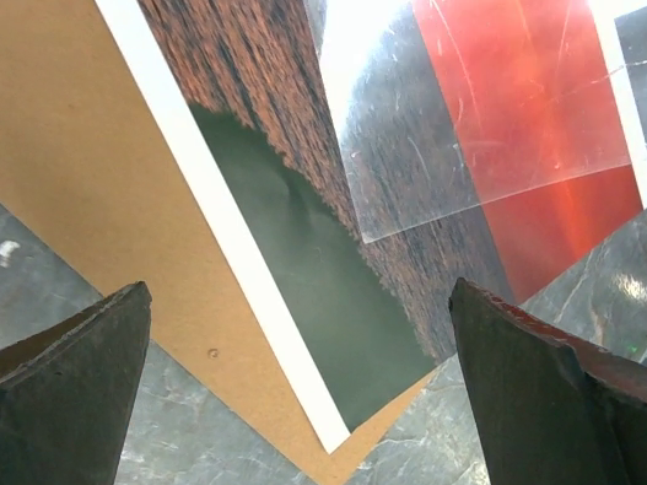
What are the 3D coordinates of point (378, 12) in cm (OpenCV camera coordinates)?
(2.8, -11.9, 27.2)

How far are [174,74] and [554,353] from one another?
196 mm

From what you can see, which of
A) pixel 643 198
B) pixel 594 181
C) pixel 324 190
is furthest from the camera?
pixel 643 198

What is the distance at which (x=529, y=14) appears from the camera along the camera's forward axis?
1.041 ft

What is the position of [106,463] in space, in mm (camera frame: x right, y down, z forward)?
(-48, 48, 116)

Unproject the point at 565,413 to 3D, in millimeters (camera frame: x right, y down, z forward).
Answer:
(39, 27, 87)

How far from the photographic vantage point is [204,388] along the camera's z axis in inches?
10.12

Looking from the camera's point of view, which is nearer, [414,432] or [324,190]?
[324,190]

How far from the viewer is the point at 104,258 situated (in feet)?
0.743

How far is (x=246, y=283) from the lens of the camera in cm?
25.7

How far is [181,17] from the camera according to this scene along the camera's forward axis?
0.229 m

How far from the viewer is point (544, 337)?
3.97 inches

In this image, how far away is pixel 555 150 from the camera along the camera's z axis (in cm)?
34.1

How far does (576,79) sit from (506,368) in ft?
0.961

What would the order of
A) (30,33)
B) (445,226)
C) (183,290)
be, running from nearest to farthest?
(30,33), (183,290), (445,226)

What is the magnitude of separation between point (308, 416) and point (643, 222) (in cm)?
28.9

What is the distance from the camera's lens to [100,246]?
22.5cm

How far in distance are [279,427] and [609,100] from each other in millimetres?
299

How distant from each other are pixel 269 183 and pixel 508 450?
0.572 ft

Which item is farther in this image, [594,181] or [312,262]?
[594,181]

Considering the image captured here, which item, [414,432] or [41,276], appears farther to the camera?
[414,432]

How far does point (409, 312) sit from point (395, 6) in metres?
0.166

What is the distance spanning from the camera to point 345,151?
273 millimetres
